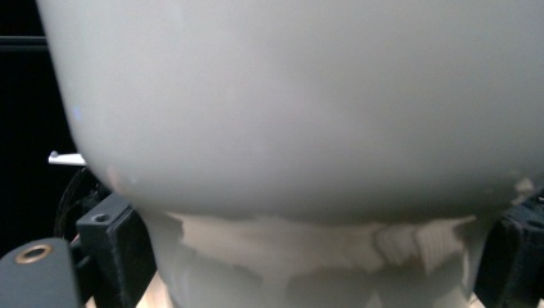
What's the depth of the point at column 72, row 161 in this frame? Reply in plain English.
I'd say 32.1 centimeters.

